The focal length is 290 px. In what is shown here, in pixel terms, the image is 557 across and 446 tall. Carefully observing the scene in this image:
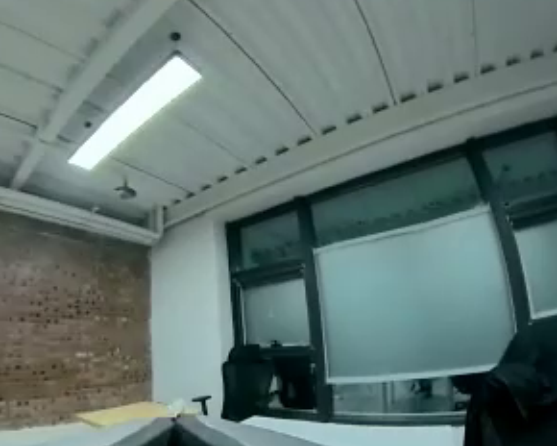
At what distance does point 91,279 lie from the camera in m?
2.828

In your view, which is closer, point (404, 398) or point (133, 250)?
point (404, 398)

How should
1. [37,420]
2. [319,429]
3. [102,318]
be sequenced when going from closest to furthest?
[319,429]
[37,420]
[102,318]

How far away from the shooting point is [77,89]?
1497mm

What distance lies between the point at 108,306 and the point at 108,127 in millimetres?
2273

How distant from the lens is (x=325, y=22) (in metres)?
1.792

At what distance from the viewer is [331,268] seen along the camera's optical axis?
3003 millimetres

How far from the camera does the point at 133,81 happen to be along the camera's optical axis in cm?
181.8

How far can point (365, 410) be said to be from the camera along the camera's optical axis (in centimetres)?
246.3

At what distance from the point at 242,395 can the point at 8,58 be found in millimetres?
3234

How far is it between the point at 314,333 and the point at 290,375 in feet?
1.712

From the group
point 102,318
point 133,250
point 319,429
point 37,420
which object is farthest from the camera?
point 133,250

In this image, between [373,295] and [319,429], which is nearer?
[319,429]

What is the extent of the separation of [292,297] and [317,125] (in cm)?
169.3

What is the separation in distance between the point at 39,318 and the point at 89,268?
0.864 m

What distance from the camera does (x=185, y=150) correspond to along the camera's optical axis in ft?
8.825

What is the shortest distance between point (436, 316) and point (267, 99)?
2.249m

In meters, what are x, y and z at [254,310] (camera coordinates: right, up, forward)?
(-0.243, -0.984, 3.235)

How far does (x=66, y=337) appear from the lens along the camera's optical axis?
91.58 inches

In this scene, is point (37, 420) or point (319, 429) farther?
point (37, 420)

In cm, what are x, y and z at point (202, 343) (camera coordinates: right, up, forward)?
(-79.7, -133.8, 299.0)

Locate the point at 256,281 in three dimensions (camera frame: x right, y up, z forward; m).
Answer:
(-0.236, -0.664, 3.321)

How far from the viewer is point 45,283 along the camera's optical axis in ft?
7.574
